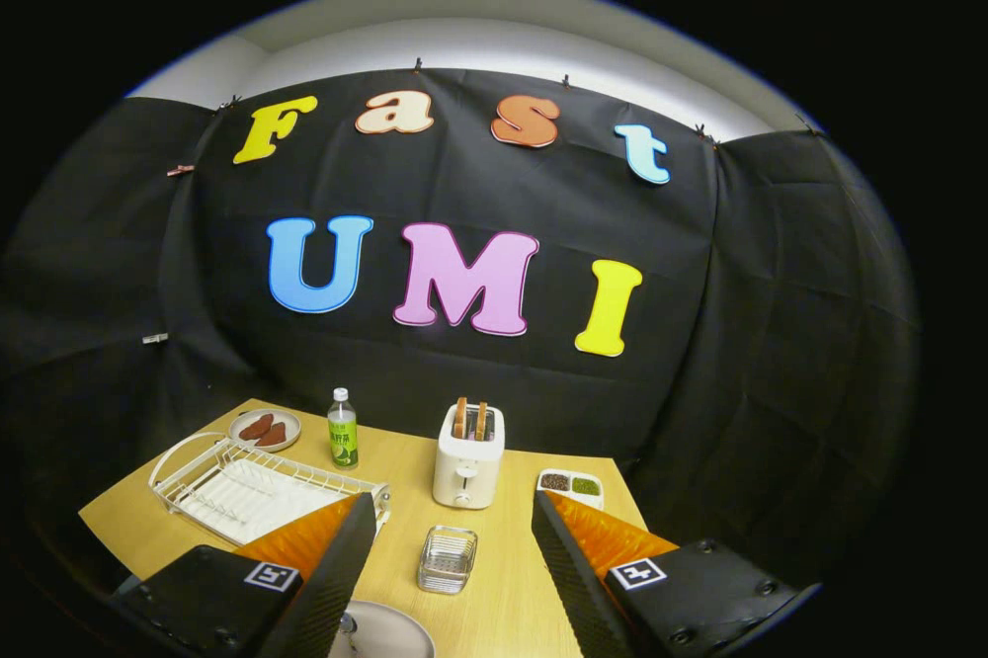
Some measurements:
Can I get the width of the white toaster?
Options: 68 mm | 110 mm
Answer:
110 mm
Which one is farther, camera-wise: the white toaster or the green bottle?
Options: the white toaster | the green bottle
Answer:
the green bottle
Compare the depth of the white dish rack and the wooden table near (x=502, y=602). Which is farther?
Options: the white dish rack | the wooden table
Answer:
the white dish rack
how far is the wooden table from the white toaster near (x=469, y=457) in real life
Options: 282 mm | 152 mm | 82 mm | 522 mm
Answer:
282 mm
